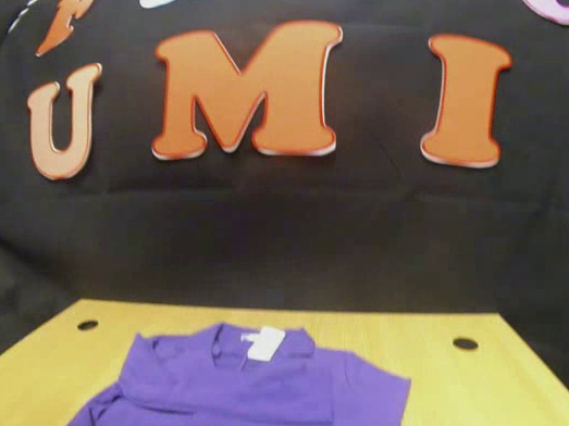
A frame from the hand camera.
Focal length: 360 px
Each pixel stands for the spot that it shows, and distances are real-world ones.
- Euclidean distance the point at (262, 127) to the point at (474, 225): 46.2 cm
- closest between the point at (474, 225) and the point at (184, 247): the point at (474, 225)
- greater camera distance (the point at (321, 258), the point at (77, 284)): the point at (77, 284)
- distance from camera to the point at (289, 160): 64.6 cm
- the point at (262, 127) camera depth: 62.8 cm
